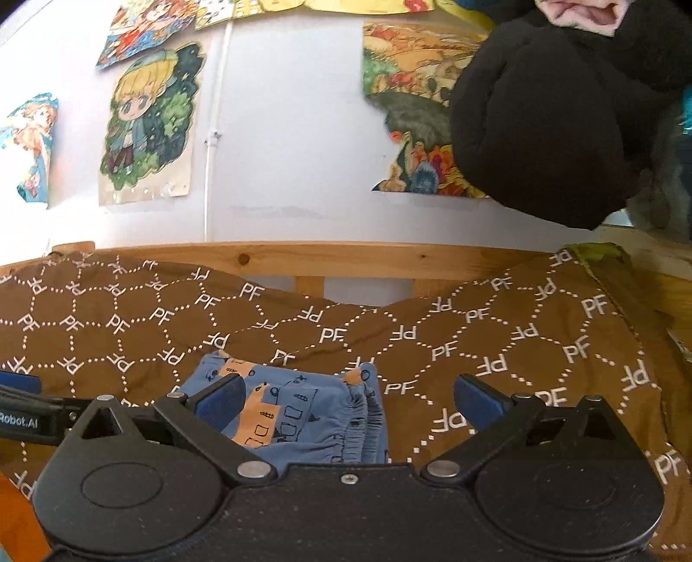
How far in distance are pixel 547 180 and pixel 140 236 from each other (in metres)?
0.69

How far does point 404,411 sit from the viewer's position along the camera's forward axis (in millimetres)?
290

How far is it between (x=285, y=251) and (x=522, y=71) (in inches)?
16.29

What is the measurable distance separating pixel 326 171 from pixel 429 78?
26.7 centimetres

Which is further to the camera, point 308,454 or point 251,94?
point 251,94

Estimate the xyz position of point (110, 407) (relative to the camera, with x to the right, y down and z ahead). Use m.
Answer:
(-0.068, 0.031, 0.069)

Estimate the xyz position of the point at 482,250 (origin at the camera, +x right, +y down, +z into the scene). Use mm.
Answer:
(211, -78, 488)

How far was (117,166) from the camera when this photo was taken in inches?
20.45

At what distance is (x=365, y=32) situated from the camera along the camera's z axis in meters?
0.47

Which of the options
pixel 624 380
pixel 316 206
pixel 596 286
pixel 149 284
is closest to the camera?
pixel 624 380

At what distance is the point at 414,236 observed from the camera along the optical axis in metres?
0.55

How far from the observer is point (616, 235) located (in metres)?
0.45

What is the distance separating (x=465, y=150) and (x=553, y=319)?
0.715 feet

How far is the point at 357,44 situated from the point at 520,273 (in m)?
0.50

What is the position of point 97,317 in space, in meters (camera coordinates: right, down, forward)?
(-0.356, 0.024, 0.353)

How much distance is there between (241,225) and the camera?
550 mm

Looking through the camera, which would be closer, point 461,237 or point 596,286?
point 596,286

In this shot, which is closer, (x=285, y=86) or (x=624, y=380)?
(x=624, y=380)

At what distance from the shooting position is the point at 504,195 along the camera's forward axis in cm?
32.5

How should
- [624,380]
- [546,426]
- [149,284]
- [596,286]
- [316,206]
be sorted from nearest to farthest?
1. [546,426]
2. [624,380]
3. [596,286]
4. [149,284]
5. [316,206]

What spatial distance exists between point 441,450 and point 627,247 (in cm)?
50.1

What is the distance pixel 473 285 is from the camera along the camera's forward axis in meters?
0.46

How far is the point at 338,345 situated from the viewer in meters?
0.41
